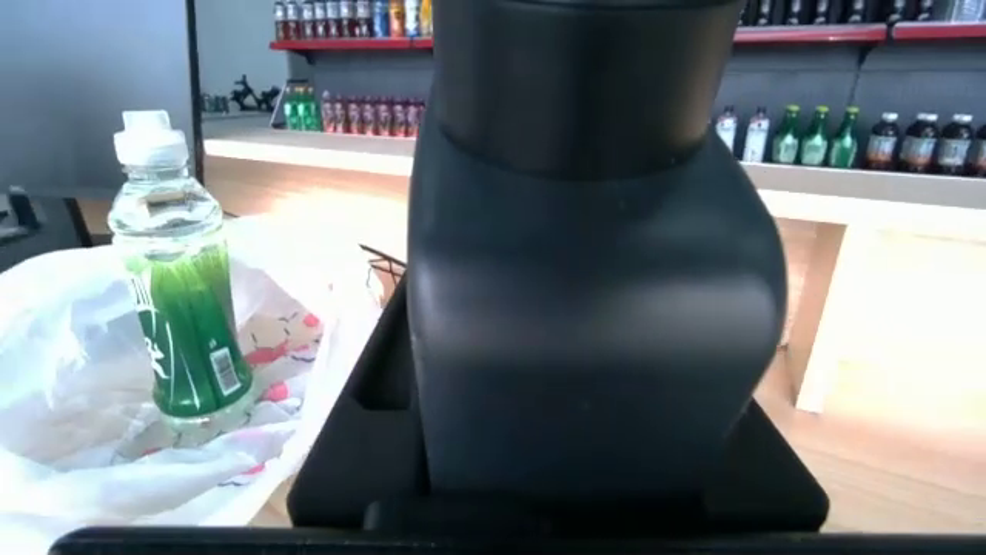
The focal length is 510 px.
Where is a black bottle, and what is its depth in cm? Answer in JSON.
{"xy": [957, 133], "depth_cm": 138.2}
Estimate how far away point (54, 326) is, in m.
0.341
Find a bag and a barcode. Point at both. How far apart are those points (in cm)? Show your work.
Bag: pixel (63, 418), depth ~ 35.5 cm
Barcode: pixel (224, 369), depth ~ 38.4 cm
Offset in the image plane ~ 10.3 cm
Depth offset = 38.4 - 35.5 = 2.9 cm
Straight-line distance = sqrt(offset in the image plane**2 + depth offset**2) = sqrt(10.3**2 + 2.9**2) = 10.7 cm
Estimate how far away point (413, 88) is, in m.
2.142
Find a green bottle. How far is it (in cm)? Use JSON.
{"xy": [843, 141], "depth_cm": 154.1}
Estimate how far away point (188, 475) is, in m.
0.322
